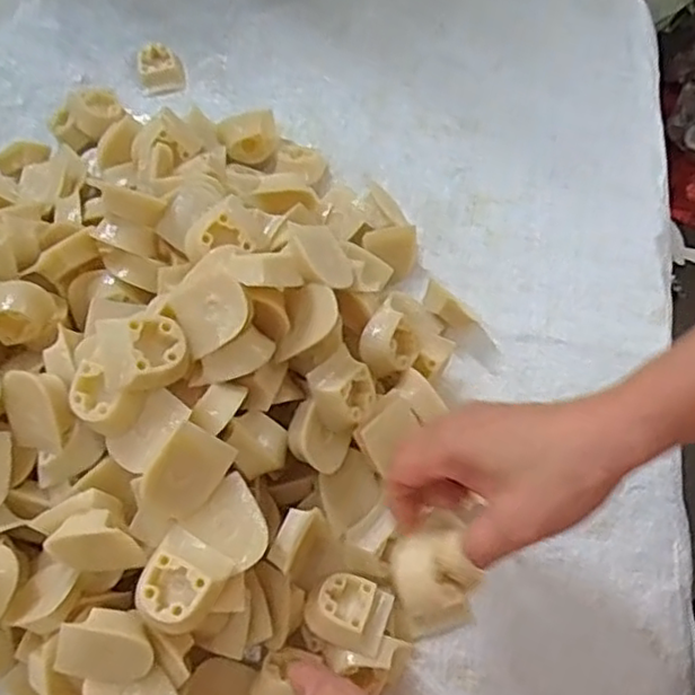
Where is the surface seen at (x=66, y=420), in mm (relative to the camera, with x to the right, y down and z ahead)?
(-154, 40, 395)

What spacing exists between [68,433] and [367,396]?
0.555ft

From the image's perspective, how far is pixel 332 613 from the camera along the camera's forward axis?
39.9 centimetres

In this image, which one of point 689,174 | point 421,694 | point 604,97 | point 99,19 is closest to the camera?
point 421,694

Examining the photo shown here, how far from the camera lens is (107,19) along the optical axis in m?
0.650

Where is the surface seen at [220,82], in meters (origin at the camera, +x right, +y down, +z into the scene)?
(-0.109, -0.226, 0.618)

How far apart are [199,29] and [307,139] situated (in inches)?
6.36

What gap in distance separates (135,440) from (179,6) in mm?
448

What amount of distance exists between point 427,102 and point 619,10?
0.611 feet

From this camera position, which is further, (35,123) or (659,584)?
(35,123)

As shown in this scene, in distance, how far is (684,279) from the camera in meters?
1.330

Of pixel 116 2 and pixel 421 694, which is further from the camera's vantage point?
pixel 116 2

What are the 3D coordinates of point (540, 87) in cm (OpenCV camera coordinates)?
(16.0, -21.5, 59.6)

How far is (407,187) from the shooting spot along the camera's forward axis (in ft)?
1.837

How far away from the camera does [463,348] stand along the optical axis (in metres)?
0.507

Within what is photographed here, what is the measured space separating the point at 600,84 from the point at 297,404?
0.379 m

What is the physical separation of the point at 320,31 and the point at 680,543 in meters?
0.492

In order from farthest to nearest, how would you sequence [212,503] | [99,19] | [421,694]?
[99,19], [421,694], [212,503]

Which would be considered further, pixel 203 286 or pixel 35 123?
pixel 35 123

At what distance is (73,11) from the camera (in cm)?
65.4

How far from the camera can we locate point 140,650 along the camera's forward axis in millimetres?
364

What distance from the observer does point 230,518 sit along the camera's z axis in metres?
0.378

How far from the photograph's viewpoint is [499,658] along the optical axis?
0.427 metres
